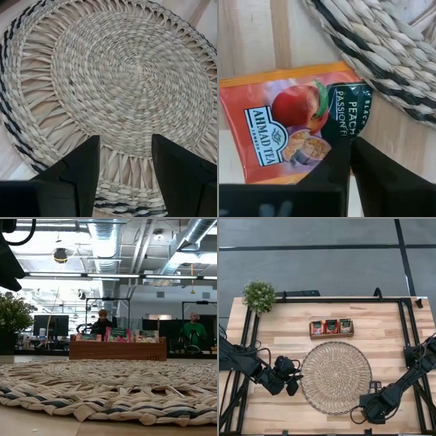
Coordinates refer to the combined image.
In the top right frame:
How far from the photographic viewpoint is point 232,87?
83 millimetres

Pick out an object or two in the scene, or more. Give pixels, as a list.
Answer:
- dark green band [393,94]

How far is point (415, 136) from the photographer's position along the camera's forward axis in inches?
3.64

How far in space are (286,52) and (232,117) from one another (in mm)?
37

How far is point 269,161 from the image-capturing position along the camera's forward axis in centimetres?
9.3

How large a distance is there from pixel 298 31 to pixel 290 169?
0.208 ft

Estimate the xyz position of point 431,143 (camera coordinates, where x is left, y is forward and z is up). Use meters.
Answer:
(-0.051, 0.093, -0.017)

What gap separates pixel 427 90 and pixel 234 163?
99 mm

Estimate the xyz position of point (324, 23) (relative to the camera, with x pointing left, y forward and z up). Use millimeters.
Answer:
(1, 81, 35)

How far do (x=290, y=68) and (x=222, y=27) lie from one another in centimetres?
3.3

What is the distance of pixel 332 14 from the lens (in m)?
0.079

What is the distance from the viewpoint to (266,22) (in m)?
0.082

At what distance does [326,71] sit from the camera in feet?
0.278

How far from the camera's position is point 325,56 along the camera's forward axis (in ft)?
0.275

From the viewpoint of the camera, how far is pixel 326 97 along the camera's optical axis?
0.289ft
